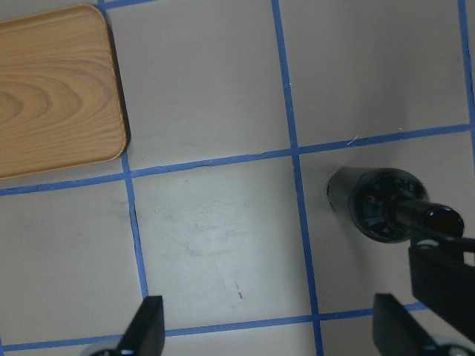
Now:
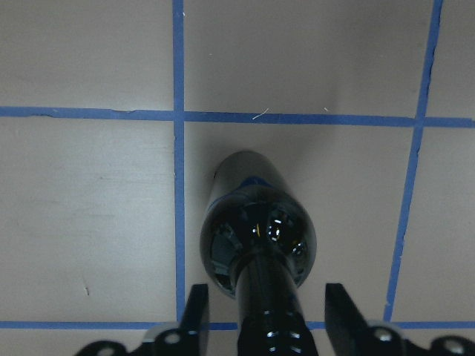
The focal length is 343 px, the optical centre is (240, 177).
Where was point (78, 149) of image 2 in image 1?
[228, 186]
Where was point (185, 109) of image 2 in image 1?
[299, 145]
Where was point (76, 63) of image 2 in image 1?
[223, 128]
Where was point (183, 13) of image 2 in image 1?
[290, 84]
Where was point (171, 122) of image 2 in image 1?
[290, 156]
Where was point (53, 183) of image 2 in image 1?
[211, 213]
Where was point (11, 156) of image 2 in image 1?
[183, 197]
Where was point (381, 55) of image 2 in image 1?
[432, 85]
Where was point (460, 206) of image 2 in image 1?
out of view
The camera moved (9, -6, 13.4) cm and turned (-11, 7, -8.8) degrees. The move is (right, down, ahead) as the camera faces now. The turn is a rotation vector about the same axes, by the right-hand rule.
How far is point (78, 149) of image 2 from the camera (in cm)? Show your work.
In image 1: (228, 186)
Lens distortion: small
Without the rotation = (228, 186) rotated by (11, -7, 8.8) degrees = (189, 114)
Shift in x = 189 - 78 = 111 px
Pixels from centre = 189 - 240 = -51 px
Depth = (focal length * move right - pixels from centre * move ahead) / shift = (343 * 9 - (-51) * 13.4) / 111 = (3087 - (-683.4)) / 111 = 3770.4 / 111 = 34.0 cm
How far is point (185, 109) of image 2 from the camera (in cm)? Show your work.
In image 1: (299, 145)
Lens distortion: small
Without the rotation = (299, 145) rotated by (11, -7, 8.8) degrees = (267, 84)
Shift in x = 267 - 185 = 82 px
Pixels from centre = 267 - 240 = 27 px
Depth = (focal length * move right - pixels from centre * move ahead) / shift = (343 * 9 - 27 * 13.4) / 82 = (3087 - 361.8) / 82 = 2725.2 / 82 = 33.2 cm
